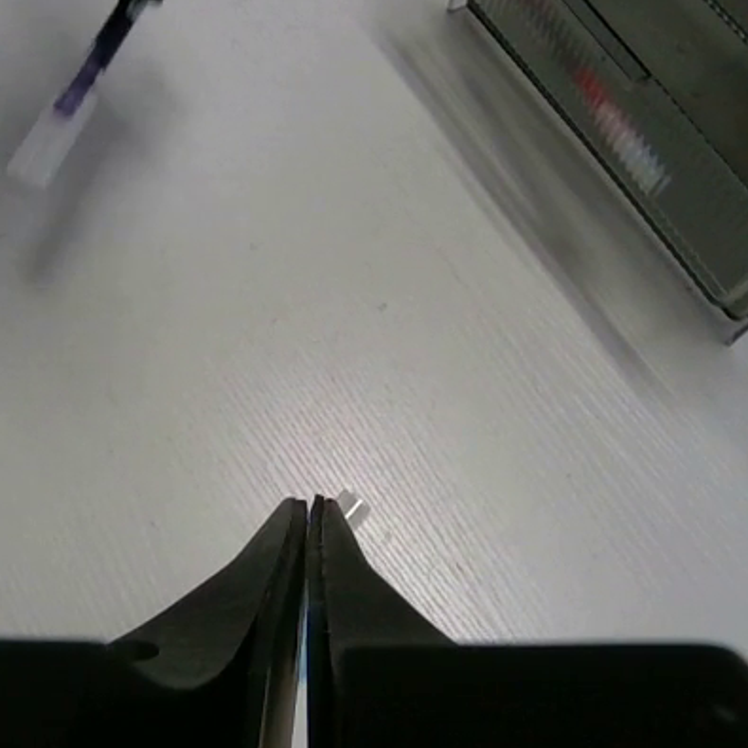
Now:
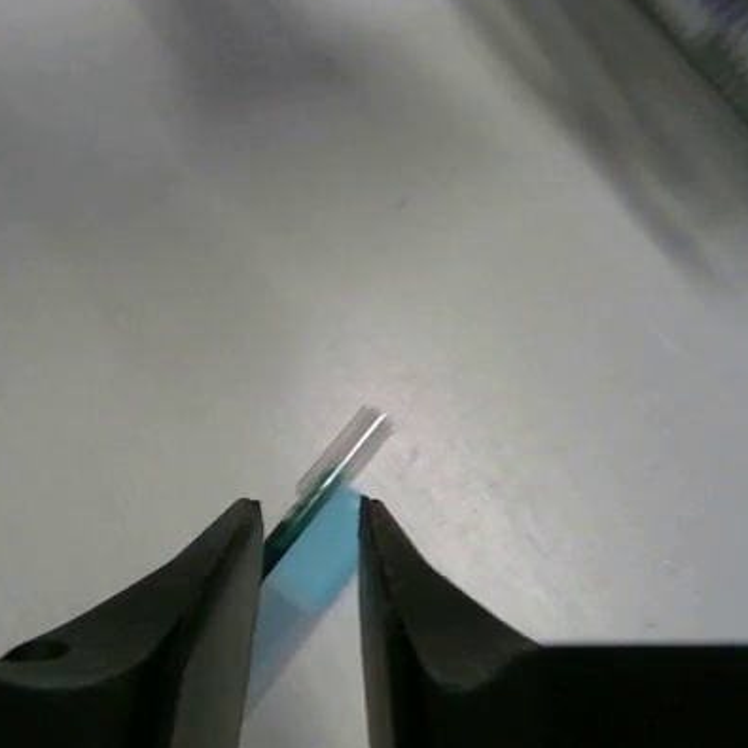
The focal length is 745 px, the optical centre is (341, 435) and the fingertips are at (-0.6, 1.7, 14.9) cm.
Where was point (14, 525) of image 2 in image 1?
[6, 586]
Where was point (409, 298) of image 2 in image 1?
[388, 393]
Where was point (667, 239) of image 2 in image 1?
[617, 352]
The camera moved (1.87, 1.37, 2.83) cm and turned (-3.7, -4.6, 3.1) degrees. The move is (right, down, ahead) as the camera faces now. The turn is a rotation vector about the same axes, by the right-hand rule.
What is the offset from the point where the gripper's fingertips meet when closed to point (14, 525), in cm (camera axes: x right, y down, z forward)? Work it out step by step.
Same point in image 1: (6, 586)
Lens distortion: small
With the camera's turn undone = (6, 586) rotated by (3.7, 4.6, -3.1) degrees = (86, 548)
Shift in x = 86 - 14 = 72 px
Pixels from centre = 86 - 341 = -255 px
Depth = (focal length * move right - pixels from centre * move ahead) / shift = (745 * 1.87 - (-255) * 2.83) / 72 = (1393.15 - (-721.65)) / 72 = 2114.8 / 72 = 29.4 cm
Right of the camera ≈ -13.0 cm
Down from the camera ≈ 3.6 cm
Offset = (right, down, depth) - fingertips = (-13.0, 3.6, 29.4) - (-0.6, 1.7, 14.9) = (-12.4, 1.9, 14.5) cm
Between the fingers? no
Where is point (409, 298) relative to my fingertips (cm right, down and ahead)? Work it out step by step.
Same point in image 1: (388, 393)
Lens distortion: small
With the camera's turn undone = (388, 393) rotated by (3.7, 4.6, -3.1) degrees = (445, 340)
Shift in y = 340 - 298 = 42 px
Pixels from centre = 340 - 435 = -95 px
Depth = (focal length * move down - pixels from centre * move ahead) / shift = (745 * 1.37 - (-95) * 2.83) / 42 = (1020.65 - (-268.85)) / 42 = 1289.5 / 42 = 30.7 cm
Right of the camera = (x - centre x) * depth / focal length = (409 - 341) * 30.7 / 745 = 2.8 cm
Down from the camera = (y - centre y) * depth / focal length = (298 - 435) * 30.7 / 745 = -5.6 cm
Offset = (right, down, depth) - fingertips = (2.8, -5.6, 30.7) - (-0.6, 1.7, 14.9) = (3.4, -7.3, 15.8) cm
Between the fingers? no
